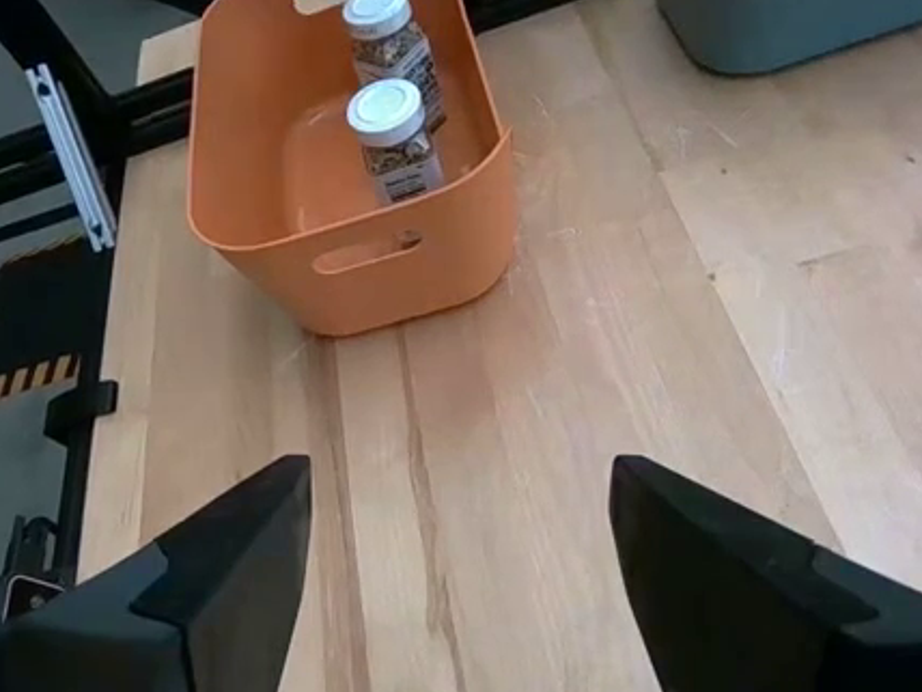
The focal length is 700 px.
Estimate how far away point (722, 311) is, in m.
0.396
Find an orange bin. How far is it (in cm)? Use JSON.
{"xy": [365, 264], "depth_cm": 38.8}
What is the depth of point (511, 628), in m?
0.344
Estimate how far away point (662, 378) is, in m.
0.386
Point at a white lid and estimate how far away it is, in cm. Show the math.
Position in the image: (380, 5)
Endpoints: (346, 19), (408, 3)
Apparent size = sqrt((408 - 346)^2 + (19 - 3)^2) = 64 px
True size: about 4.1 cm
Depth = focal length * true size / apparent size = 700 * 4.1 / 64 = 44.8 cm
